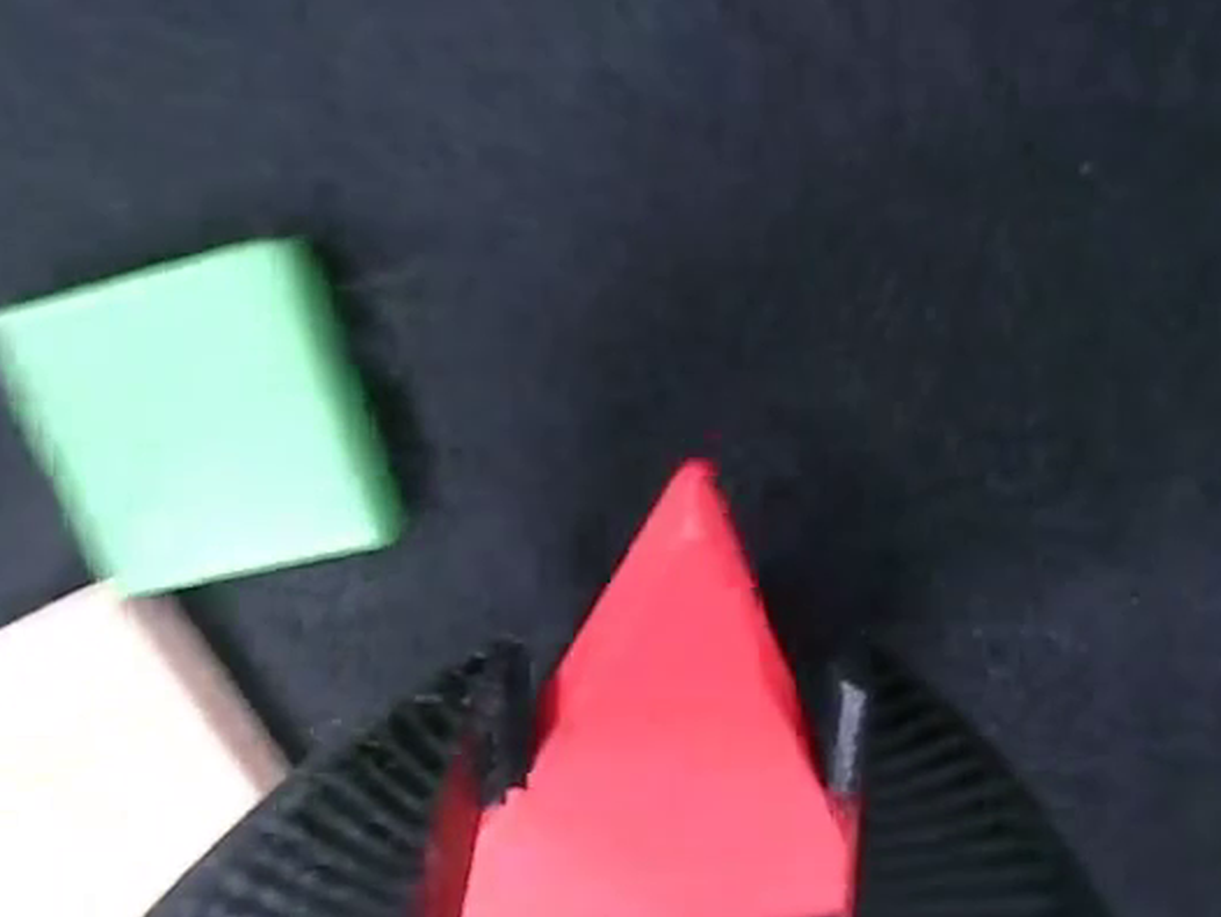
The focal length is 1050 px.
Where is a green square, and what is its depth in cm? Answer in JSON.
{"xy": [189, 405], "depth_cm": 11.9}
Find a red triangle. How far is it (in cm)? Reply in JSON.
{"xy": [669, 818], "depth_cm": 12.9}
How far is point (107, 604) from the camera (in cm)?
13.2
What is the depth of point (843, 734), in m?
0.117
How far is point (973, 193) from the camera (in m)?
0.108
